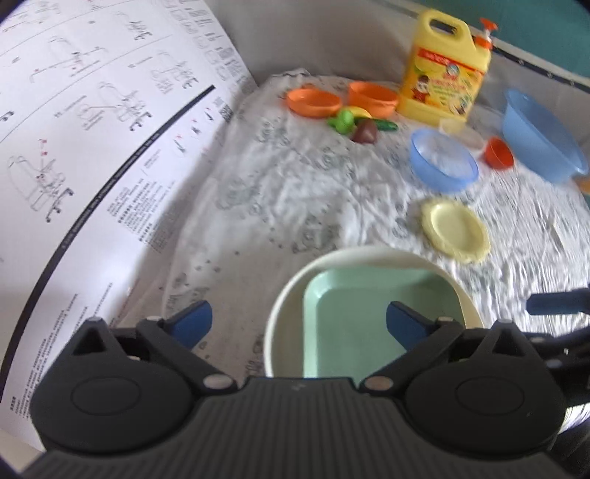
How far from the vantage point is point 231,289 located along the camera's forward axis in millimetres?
231

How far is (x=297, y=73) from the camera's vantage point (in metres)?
0.511

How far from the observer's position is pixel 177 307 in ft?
0.697

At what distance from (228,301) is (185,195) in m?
0.167

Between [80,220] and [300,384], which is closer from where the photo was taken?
[300,384]

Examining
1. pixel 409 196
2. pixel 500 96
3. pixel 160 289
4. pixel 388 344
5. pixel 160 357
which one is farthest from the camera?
pixel 500 96

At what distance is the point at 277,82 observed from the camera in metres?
0.492

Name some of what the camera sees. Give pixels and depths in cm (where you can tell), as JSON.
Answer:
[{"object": "green rectangular plate", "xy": [372, 324], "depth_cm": 20.8}, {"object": "orange bowl", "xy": [372, 95]}, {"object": "orange plate", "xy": [313, 101]}, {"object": "printed instruction sheet", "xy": [92, 147], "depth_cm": 22.3}, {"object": "round cream plate", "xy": [291, 294], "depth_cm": 21.1}, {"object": "yellow detergent jug", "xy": [444, 70], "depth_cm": 36.1}]

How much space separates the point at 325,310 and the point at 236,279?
0.084m

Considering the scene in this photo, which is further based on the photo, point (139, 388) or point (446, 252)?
point (446, 252)

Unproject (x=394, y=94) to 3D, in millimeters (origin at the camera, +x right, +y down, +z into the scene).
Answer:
(179, -263, 436)

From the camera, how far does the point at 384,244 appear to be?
0.266 meters

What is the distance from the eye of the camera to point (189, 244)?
0.255 meters

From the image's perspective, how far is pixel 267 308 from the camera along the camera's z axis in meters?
0.223

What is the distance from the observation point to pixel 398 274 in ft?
0.750

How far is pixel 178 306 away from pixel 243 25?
2.044 feet

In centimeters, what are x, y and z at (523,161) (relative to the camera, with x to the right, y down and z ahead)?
(48.4, -16.2, 42.3)

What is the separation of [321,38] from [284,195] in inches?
17.61
